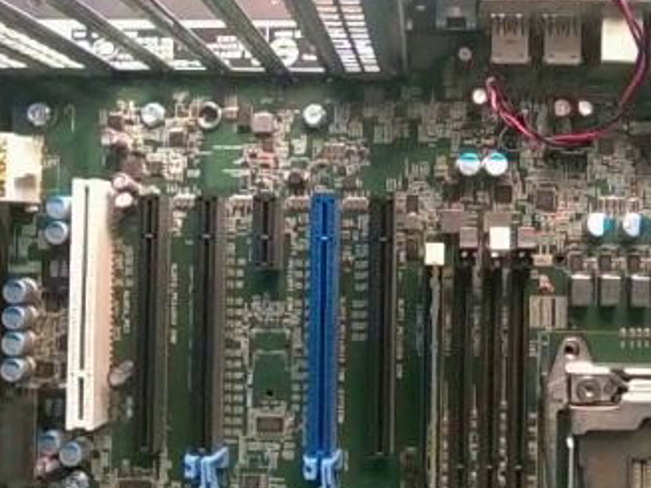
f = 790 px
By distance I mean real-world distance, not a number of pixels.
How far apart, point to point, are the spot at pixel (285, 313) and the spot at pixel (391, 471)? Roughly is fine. 7 cm or so.
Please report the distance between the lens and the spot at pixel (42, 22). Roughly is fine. I'd say 23 cm.
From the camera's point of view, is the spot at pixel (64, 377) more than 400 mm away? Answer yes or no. no
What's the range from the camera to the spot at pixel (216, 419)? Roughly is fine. I'd estimate 28 cm.
